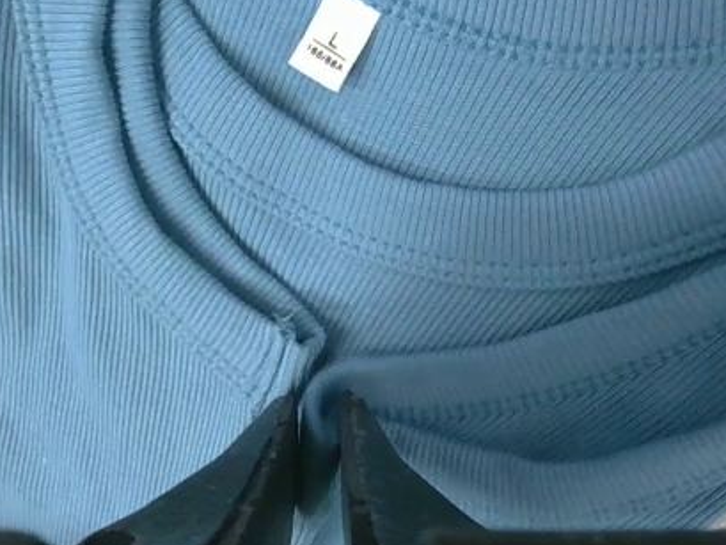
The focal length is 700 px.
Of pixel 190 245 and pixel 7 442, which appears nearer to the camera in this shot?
pixel 190 245

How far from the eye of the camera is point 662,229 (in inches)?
5.04

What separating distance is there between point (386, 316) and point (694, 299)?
5.9cm

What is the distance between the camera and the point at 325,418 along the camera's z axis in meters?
0.149

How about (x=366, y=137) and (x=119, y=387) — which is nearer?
(x=366, y=137)

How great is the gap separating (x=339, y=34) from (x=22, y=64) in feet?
0.212

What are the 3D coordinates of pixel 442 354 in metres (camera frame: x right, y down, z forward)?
(0.017, 0.017, 0.145)

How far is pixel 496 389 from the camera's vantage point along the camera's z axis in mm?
143

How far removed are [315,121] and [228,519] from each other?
8.6 cm

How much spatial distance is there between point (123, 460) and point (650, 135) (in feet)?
0.465

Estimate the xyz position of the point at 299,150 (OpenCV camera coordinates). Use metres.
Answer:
(-0.013, -0.024, 0.140)

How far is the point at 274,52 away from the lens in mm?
141

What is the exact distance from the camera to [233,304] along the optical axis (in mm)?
147

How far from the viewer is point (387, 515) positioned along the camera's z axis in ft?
0.266

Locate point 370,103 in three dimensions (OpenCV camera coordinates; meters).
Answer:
(0.001, -0.033, 0.139)

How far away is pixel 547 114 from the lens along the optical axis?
0.130 m

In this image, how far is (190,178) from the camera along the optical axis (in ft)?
0.491

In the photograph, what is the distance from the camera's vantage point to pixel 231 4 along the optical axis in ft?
0.462

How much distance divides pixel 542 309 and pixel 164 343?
0.275ft

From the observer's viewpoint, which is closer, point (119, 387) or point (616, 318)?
point (616, 318)
